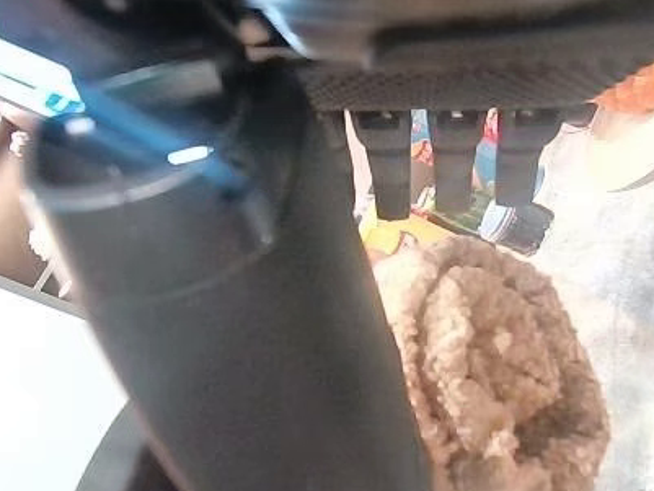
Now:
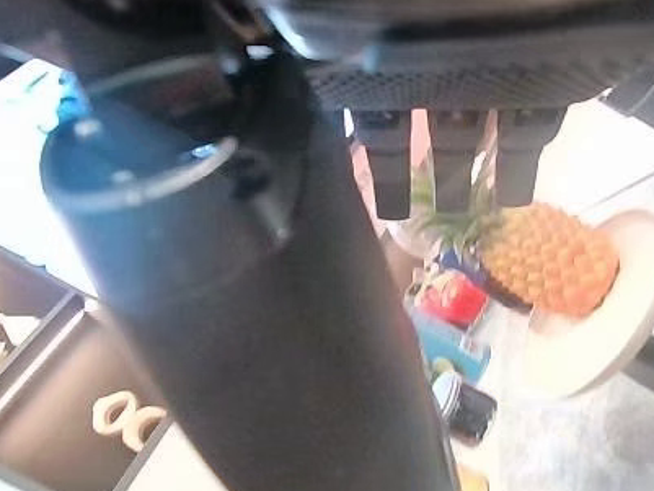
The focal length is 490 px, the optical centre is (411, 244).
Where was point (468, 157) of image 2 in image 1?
on the gripper
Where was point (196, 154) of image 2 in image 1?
moved
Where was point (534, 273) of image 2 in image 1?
hidden
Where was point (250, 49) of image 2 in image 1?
on the gripper
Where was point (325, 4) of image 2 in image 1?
on the gripper
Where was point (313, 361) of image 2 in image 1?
on the gripper
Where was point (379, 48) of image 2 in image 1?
on the gripper
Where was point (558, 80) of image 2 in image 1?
on the gripper
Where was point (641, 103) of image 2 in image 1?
out of view
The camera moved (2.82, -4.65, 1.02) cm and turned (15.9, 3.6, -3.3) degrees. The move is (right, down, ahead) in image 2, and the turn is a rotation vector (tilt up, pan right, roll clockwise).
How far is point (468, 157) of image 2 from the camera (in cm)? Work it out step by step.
Match in image 1: it moves with the camera, so can't triangulate
Depth ≈ 11.9 cm
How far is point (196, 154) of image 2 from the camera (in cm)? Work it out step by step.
Match in image 1: it moved, so can't triangulate
Depth ≈ 5.5 cm
